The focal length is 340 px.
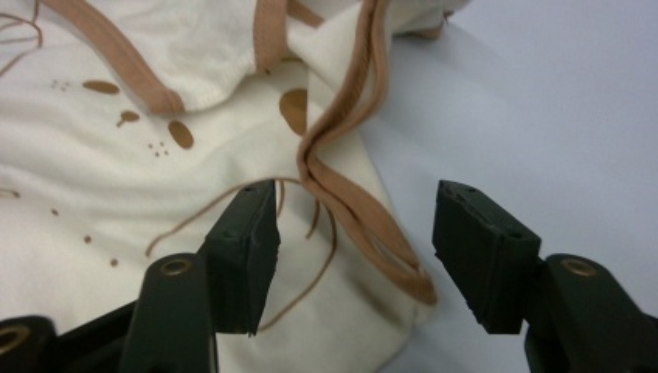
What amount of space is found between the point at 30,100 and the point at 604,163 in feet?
0.73

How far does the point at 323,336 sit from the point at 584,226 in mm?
106

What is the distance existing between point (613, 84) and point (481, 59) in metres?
0.06

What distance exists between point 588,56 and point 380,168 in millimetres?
116

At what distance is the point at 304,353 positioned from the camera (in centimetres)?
9.4

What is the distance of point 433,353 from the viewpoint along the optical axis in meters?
0.11

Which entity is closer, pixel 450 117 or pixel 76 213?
pixel 76 213

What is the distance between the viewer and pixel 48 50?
5.43 inches

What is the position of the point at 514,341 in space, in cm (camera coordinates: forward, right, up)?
(10.2, 5.7, -4.7)

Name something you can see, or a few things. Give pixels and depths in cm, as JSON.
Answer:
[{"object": "bodysuit", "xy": [157, 156], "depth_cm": 11.8}]

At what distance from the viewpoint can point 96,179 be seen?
4.39 inches

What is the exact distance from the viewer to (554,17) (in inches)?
6.33

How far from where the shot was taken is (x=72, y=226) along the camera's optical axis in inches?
4.10

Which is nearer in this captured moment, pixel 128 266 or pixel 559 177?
pixel 128 266

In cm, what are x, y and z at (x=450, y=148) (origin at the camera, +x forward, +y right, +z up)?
(13.4, 4.9, 1.6)

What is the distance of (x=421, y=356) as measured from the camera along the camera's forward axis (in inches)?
4.25

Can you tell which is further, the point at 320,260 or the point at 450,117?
the point at 450,117

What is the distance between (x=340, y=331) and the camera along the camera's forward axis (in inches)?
3.77
